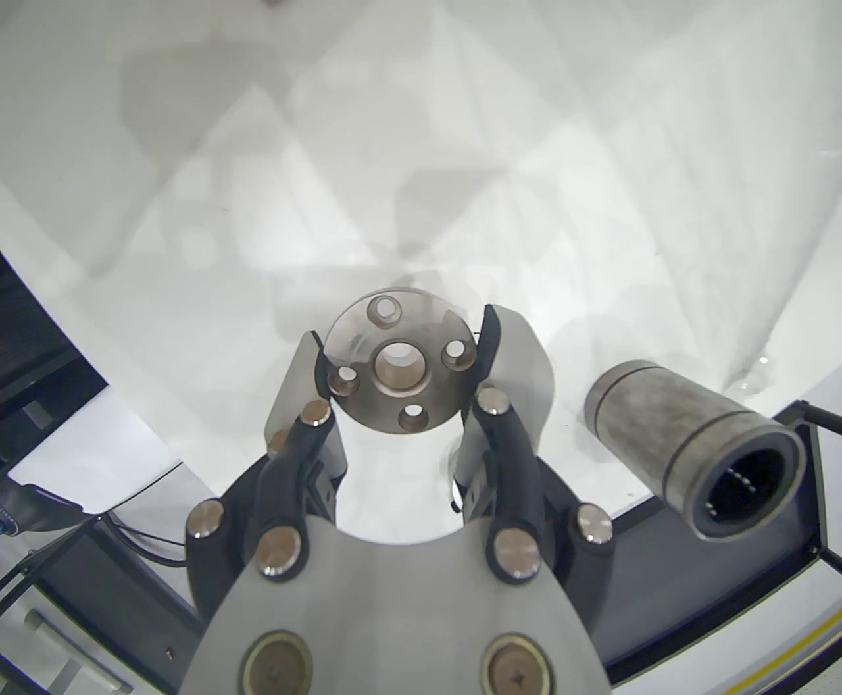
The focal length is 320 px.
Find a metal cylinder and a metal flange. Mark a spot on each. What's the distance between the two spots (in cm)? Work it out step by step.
Metal cylinder: pixel (685, 440), depth ≈ 11.2 cm
Metal flange: pixel (400, 377), depth ≈ 11.1 cm
Gap across the image ≈ 11.1 cm
Depth gap = 11.2 - 11.1 = 0.1 cm
Distance = √(gap across the image² + depth gap²) = √(11.1² + 0.1²) = 11.1 cm
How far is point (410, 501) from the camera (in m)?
0.186
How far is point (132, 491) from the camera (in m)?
0.481
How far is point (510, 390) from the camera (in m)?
0.093
